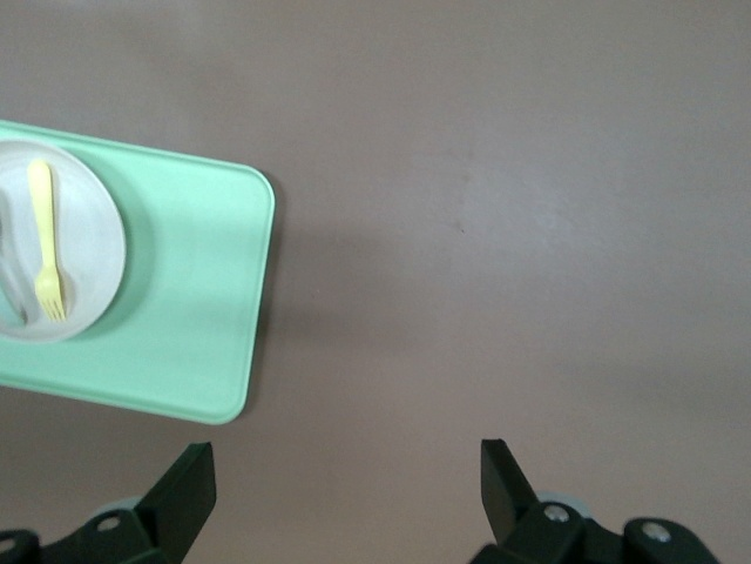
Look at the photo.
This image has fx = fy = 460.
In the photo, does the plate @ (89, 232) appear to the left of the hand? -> yes
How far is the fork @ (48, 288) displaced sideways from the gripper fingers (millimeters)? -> left: 318 millimeters
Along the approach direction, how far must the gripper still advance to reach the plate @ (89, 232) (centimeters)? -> 30.5 centimeters
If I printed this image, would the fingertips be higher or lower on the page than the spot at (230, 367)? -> lower
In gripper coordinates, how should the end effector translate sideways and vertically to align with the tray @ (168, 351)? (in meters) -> left: 0.205 meters / down: 0.047 meters
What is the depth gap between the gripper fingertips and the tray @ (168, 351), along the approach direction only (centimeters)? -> 30.6 centimeters
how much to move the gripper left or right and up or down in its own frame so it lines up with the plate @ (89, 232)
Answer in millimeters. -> left: 278 millimeters / up: 78 millimeters
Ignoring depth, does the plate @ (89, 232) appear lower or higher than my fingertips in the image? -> higher
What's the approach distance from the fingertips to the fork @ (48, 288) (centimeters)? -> 29.6 centimeters
